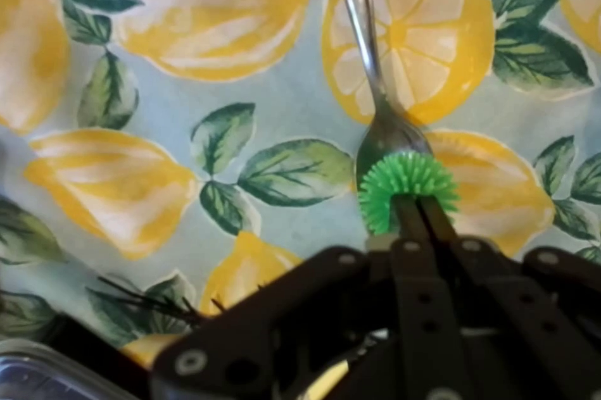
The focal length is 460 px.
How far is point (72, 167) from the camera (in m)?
0.204
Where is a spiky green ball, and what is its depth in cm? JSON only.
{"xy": [409, 173], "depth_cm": 17.0}
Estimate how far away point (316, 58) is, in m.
0.200
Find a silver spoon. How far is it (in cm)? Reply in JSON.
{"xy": [395, 136], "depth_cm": 20.8}
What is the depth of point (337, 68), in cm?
20.1
